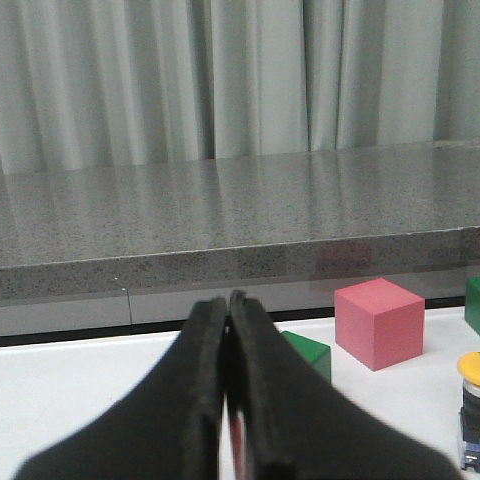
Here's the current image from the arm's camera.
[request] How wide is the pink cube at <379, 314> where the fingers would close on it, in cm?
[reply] Around 8.3 centimeters, I'd say.
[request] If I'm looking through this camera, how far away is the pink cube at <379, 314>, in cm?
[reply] Maybe 45.0 centimeters.
